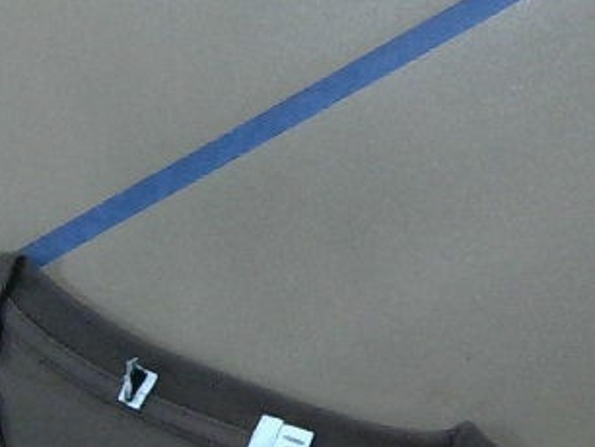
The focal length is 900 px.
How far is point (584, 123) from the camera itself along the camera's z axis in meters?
0.277

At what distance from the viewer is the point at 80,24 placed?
346mm

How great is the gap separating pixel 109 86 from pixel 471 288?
5.94 inches

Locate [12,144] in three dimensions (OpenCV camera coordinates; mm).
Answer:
(-103, -28, 344)

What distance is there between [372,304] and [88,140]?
4.78 inches

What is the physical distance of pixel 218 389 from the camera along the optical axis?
0.961ft

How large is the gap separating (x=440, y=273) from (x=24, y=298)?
0.145 meters

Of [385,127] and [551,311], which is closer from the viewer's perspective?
[551,311]

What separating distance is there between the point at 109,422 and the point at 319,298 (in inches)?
3.18

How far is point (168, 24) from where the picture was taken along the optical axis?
335mm

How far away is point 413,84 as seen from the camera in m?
0.299

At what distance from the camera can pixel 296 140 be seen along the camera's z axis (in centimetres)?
30.8

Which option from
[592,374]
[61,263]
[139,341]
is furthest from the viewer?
[61,263]

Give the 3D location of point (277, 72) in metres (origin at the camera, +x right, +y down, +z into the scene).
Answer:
(-0.007, -0.051, 0.316)

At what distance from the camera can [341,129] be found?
0.303 m

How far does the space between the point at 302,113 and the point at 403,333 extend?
0.272 ft

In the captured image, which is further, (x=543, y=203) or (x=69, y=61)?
(x=69, y=61)

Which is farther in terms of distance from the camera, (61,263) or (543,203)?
(61,263)

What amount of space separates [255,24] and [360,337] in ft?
0.385

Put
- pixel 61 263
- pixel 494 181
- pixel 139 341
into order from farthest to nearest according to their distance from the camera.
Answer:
pixel 61 263
pixel 139 341
pixel 494 181

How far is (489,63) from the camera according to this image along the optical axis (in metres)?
0.292

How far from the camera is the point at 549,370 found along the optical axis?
0.864 ft

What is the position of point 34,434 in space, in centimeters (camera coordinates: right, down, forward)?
(-8.8, 7.1, 30.9)
